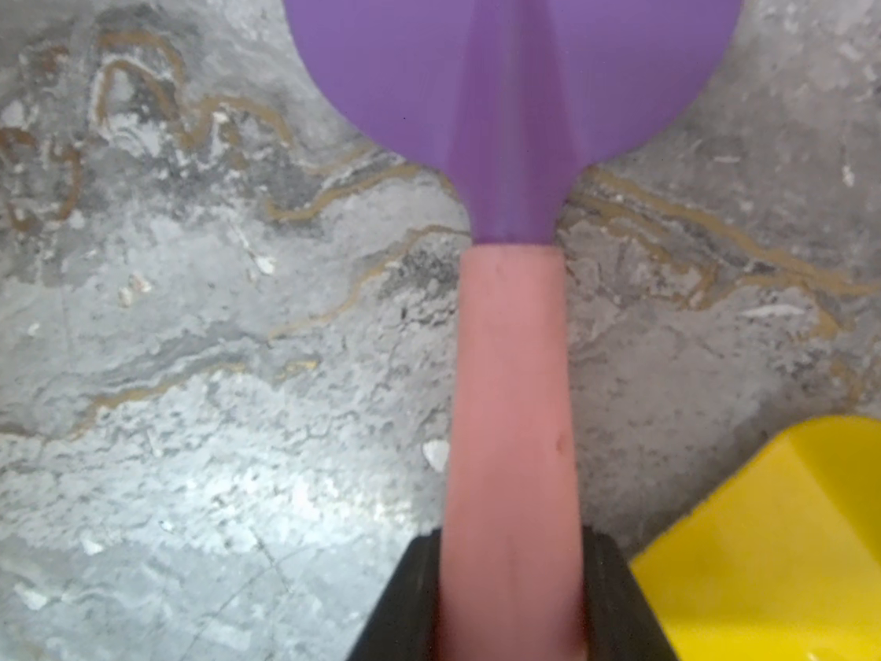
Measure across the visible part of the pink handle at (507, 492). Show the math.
Actual span: about 1.8 cm
Edge pixels: (447, 492), (576, 492)
Span in pixels = 576 - 447 = 129 px
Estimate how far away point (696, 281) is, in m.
0.095
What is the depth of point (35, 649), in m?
0.117
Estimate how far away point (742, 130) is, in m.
0.091
